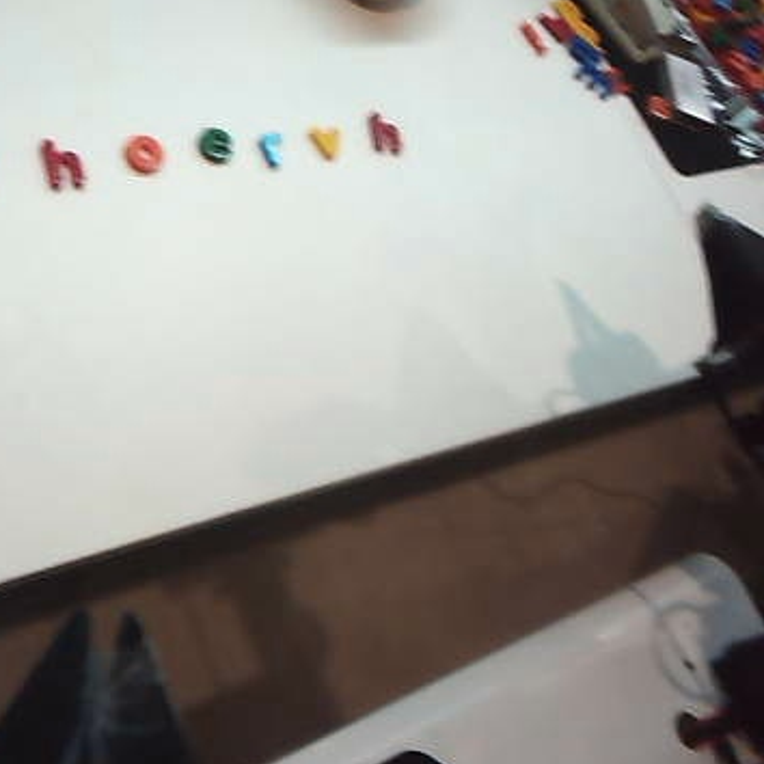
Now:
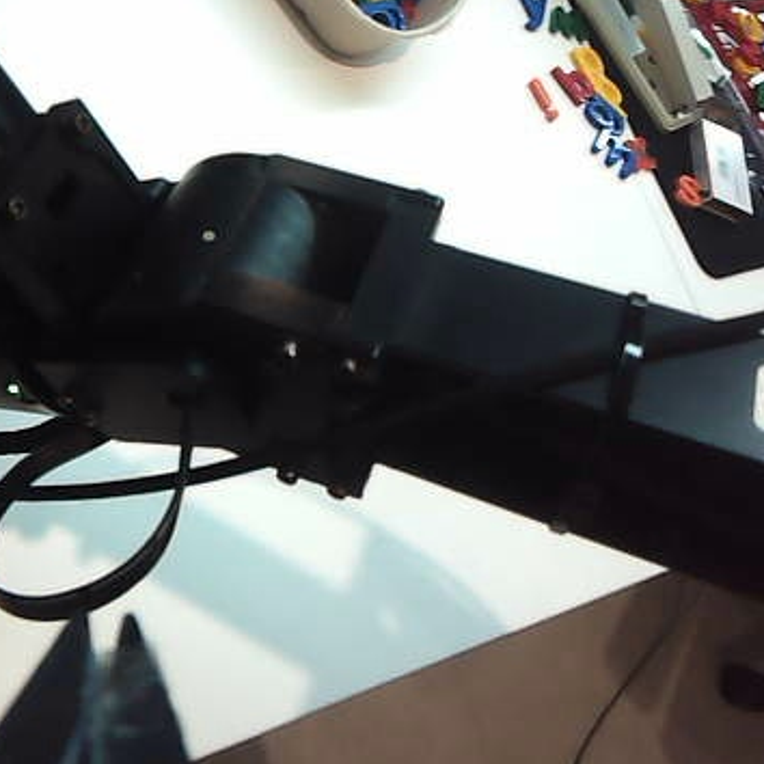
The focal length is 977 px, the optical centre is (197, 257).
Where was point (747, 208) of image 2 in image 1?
[708, 119]
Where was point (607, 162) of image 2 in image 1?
[589, 87]
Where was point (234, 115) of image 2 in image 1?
[291, 46]
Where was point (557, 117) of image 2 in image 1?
[546, 52]
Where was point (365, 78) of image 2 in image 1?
[390, 21]
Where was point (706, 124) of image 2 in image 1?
[668, 55]
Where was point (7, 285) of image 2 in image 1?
moved
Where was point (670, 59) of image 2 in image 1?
[634, 3]
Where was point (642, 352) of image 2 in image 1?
moved
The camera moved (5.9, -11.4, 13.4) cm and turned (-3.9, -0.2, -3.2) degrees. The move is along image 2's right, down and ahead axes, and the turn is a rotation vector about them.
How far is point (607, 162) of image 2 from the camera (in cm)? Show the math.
In image 1: (589, 87)
Lens distortion: small
Without the rotation = (589, 87) rotated by (3.9, 0.2, 3.2) degrees = (609, 40)
Disparity in y = 40 - 162 = -122 px
Pixels from centre = 40 - 257 = -217 px
Depth = (focal length * move down - pixels from centre * move ahead) / disparity = (977 * (-11.4) - (-217) * 13.4) / (-122) = (-11137.8 - (-2907.8)) / (-122) = -8230 / (-122) = 67.5 cm
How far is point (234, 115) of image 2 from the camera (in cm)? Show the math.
In image 1: (291, 46)
Lens distortion: small
Without the rotation = (291, 46) rotated by (3.9, 0.2, 3.2) degrees = (310, -19)
Disparity in y = -19 - 115 = -134 px
Pixels from centre = -19 - 257 = -276 px
Depth = (focal length * move down - pixels from centre * move ahead) / disparity = (977 * (-11.4) - (-276) * 13.4) / (-134) = (-11137.8 - (-3698.4)) / (-134) = -7439.4 / (-134) = 55.5 cm
